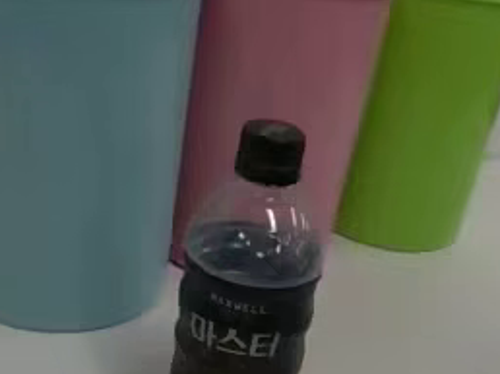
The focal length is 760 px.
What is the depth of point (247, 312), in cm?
35.5
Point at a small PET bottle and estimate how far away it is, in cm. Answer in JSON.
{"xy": [247, 305], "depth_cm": 35.3}
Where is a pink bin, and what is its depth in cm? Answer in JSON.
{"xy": [280, 86], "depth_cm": 51.4}
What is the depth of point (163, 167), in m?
0.49
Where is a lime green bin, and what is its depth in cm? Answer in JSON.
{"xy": [433, 105], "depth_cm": 62.0}
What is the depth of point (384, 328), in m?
0.57
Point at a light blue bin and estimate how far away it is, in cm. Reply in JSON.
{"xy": [59, 124], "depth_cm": 43.1}
